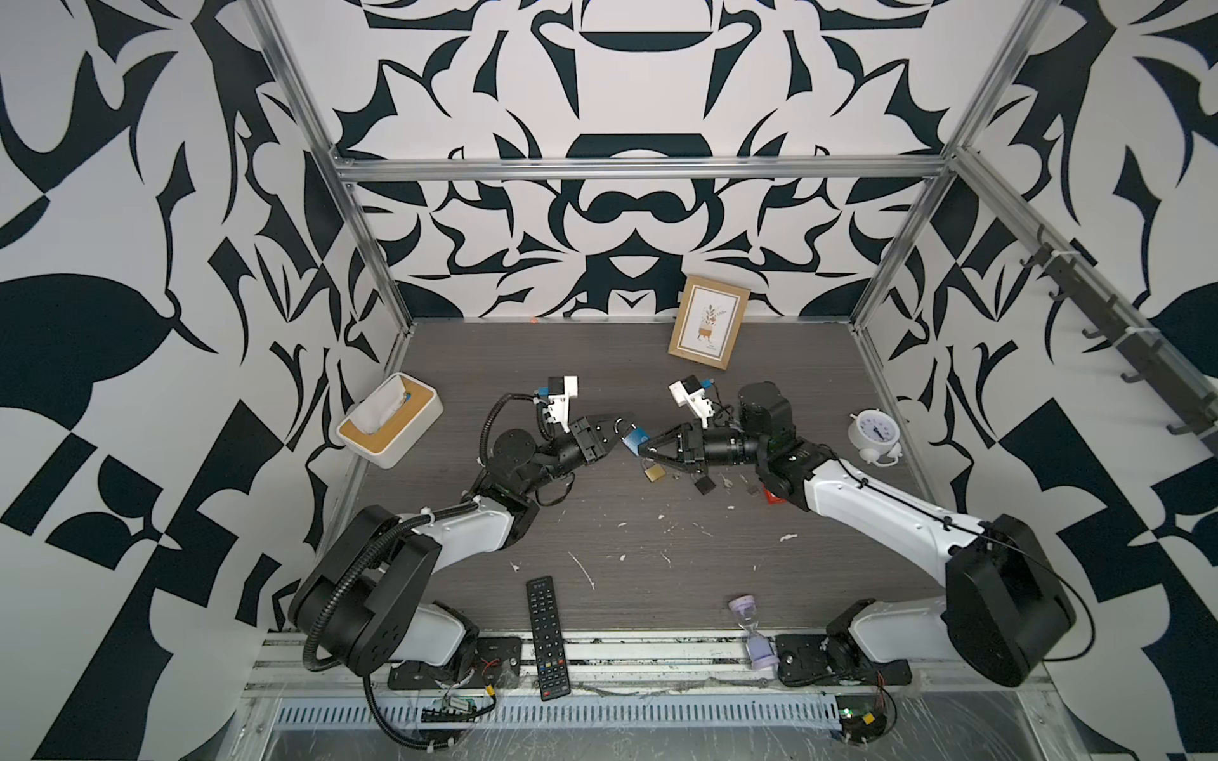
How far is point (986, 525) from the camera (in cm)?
46.6
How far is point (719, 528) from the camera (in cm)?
90.0
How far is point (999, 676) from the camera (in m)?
0.440
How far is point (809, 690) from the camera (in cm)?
73.3
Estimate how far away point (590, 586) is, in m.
0.834
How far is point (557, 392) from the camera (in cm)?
74.5
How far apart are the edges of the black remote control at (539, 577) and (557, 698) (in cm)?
17.5
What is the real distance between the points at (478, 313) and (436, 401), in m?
0.329
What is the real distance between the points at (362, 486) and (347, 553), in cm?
55.9
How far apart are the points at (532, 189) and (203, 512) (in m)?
0.782
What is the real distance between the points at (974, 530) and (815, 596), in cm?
43.0
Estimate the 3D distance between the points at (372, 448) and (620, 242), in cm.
68.8
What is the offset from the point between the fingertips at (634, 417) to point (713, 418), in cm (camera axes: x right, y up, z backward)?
12.3, -0.1, 1.4
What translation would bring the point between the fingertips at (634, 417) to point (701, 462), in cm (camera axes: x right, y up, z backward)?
9.3, -5.7, 7.6
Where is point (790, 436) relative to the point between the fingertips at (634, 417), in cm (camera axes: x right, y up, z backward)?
20.9, -1.7, 10.0
